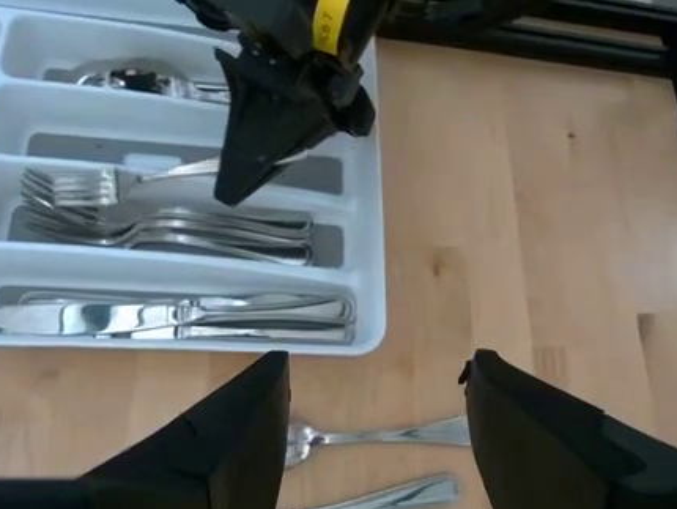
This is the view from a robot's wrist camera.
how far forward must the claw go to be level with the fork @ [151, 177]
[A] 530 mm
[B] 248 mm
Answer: B
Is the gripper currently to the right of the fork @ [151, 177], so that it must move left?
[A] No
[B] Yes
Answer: B
